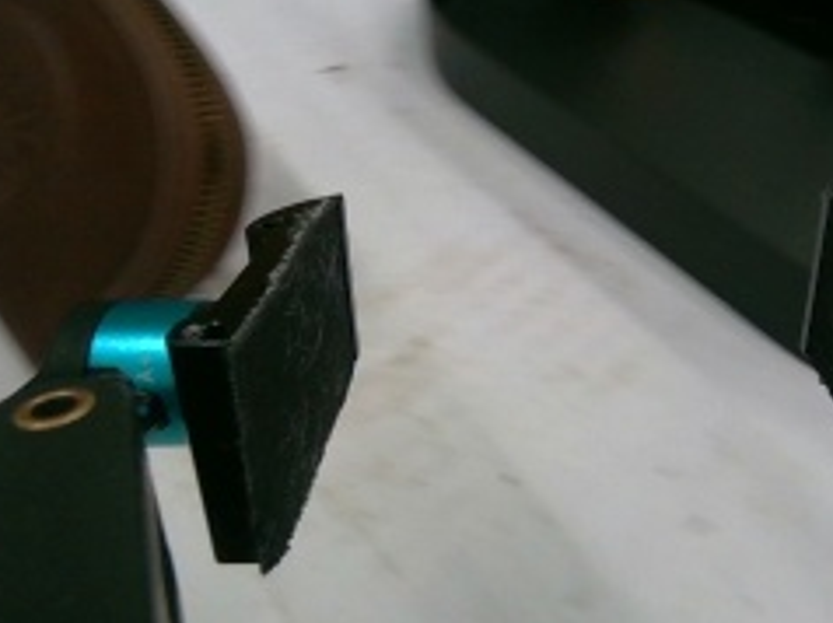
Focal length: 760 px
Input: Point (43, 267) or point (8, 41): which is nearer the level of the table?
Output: Point (43, 267)
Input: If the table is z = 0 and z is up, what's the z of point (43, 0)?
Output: Approximately 7.8 centimetres
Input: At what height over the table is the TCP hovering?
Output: Approximately 7.7 centimetres
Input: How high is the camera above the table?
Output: Approximately 16.4 centimetres
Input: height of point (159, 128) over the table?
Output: Approximately 5.9 centimetres
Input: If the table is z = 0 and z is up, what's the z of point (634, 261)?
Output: Approximately 0.0 centimetres
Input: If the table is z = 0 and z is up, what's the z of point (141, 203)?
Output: Approximately 4.5 centimetres
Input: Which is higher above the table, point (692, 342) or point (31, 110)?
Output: Point (31, 110)
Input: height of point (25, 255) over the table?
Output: Approximately 2.7 centimetres
